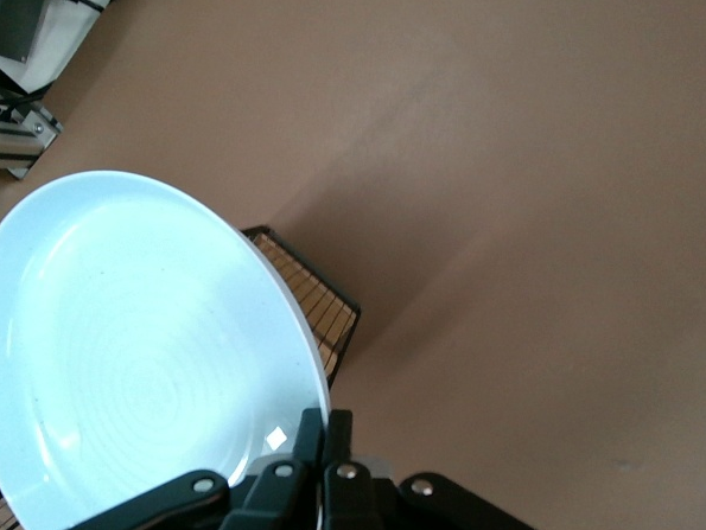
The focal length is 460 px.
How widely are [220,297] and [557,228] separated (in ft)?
1.451

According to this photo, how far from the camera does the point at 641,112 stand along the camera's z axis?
48.1 cm

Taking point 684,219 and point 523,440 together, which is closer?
point 684,219

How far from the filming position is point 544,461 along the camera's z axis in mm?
567

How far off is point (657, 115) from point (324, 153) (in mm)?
361

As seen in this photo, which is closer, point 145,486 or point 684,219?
point 145,486

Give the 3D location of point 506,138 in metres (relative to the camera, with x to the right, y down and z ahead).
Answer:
(0.169, -0.140, 0.504)

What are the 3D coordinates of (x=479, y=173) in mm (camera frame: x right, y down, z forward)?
(143, -103, 515)

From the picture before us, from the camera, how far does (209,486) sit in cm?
11.0

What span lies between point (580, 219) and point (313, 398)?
44.8 centimetres

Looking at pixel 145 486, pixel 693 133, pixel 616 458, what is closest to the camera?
pixel 145 486

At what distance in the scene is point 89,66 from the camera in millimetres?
550

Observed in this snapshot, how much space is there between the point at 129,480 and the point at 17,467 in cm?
5.0

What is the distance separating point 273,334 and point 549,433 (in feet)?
1.670

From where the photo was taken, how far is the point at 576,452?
0.559 metres

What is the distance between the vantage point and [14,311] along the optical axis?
0.661 feet

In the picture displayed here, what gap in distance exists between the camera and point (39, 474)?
20.8 cm

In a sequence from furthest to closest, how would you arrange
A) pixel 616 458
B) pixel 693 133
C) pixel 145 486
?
pixel 616 458 → pixel 693 133 → pixel 145 486

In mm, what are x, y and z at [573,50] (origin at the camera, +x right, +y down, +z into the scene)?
(232, -226, 479)

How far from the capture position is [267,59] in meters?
0.522

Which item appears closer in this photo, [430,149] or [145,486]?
[145,486]

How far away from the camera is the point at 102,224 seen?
0.184 metres

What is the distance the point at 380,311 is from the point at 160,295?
39.1cm
